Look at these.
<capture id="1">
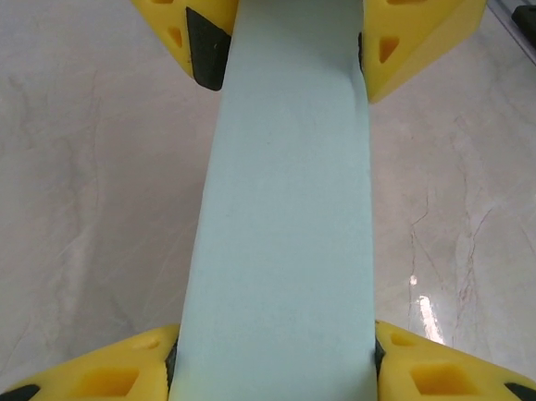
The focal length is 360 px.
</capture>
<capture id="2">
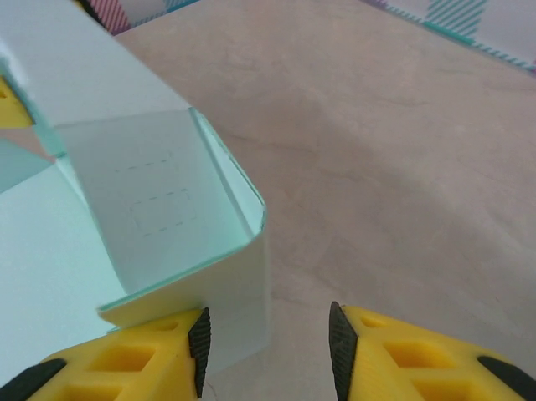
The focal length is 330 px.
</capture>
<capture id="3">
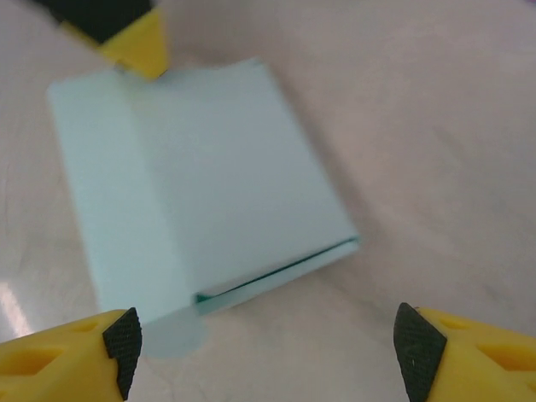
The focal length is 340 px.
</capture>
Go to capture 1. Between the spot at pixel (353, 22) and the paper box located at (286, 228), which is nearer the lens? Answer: the paper box located at (286, 228)
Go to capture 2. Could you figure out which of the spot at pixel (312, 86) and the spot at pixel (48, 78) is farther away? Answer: the spot at pixel (312, 86)
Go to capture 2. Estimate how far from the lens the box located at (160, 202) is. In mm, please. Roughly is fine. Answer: ~89 mm
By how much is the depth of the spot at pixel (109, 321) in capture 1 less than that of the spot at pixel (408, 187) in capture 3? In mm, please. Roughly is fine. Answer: 73 mm
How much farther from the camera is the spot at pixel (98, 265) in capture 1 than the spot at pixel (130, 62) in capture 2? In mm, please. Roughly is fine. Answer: 94 mm
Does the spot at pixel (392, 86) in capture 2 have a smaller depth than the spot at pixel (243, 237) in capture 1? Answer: no
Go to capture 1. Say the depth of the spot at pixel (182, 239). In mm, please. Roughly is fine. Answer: ~216 mm
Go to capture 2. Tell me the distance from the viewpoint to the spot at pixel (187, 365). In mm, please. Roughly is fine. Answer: ~71 mm
